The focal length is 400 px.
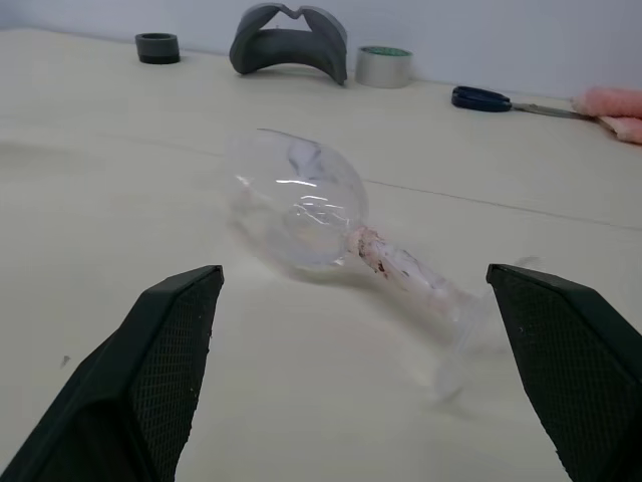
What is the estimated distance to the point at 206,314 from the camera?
0.090 meters

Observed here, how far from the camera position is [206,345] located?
90 millimetres

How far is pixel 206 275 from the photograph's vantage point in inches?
3.69

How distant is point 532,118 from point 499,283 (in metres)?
0.544

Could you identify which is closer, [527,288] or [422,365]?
[527,288]

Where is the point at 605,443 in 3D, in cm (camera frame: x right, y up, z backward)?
(4.5, -3.2, -6.2)

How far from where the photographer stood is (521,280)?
8.8cm

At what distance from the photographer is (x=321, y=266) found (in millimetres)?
239

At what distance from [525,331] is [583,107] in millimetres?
605

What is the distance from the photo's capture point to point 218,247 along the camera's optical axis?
252mm

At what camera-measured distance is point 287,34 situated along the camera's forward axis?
22.56 inches

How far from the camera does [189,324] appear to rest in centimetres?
7.8

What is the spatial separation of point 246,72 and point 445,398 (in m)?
0.560

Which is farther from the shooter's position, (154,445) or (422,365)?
(422,365)

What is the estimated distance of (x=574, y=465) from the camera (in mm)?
69

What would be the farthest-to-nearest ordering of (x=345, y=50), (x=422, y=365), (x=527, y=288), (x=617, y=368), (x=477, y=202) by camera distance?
(x=345, y=50) > (x=477, y=202) > (x=422, y=365) > (x=527, y=288) > (x=617, y=368)

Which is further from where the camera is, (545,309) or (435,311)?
(435,311)

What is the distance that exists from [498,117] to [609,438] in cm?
55.5

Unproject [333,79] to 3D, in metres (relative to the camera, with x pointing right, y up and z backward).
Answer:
(0.023, 0.244, -0.600)

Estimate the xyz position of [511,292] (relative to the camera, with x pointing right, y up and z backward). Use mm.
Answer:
(45, -12, -93)

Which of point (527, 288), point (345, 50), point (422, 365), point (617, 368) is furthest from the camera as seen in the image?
point (345, 50)

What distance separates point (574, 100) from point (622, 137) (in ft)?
0.395
